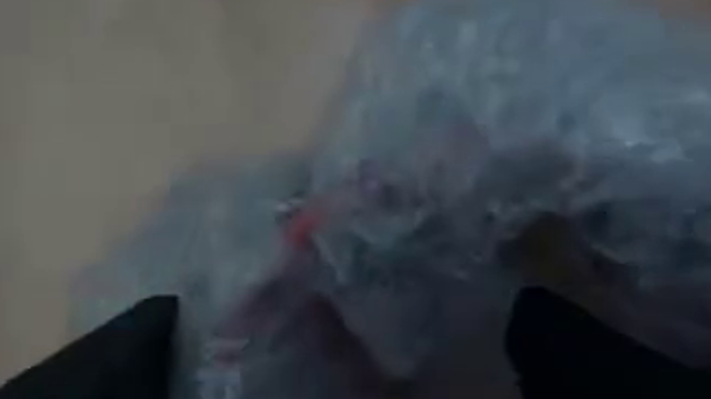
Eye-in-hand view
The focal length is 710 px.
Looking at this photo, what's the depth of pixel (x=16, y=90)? 20.1 centimeters.
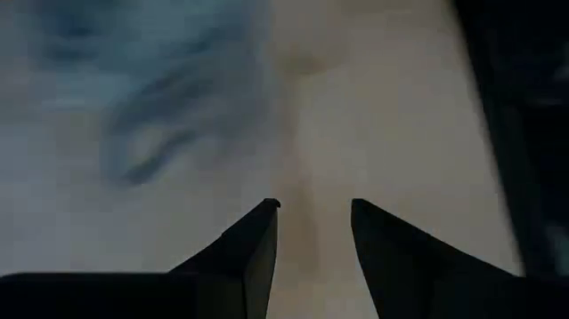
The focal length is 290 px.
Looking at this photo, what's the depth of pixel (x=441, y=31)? 19.6 centimeters.
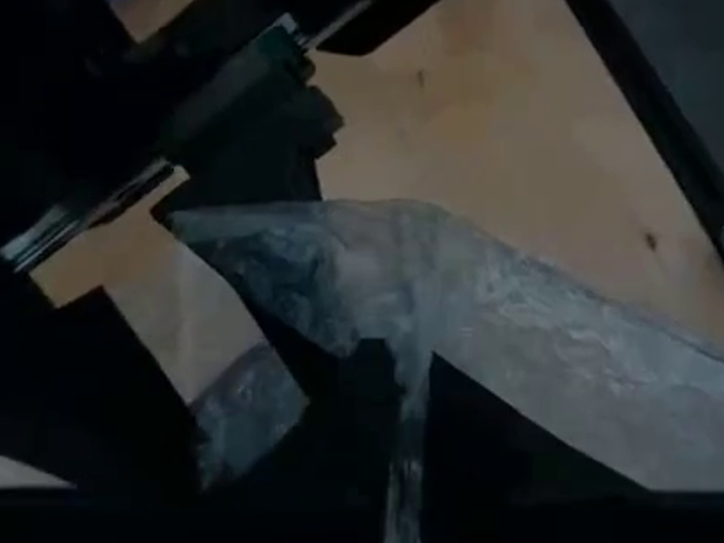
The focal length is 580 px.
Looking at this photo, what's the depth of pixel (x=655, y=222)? 27.0 centimeters.
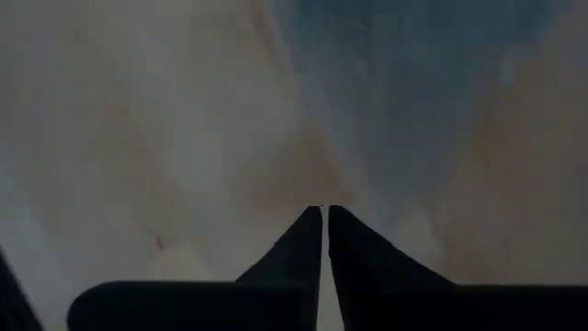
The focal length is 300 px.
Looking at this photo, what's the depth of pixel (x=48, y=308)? 19.1 centimeters.
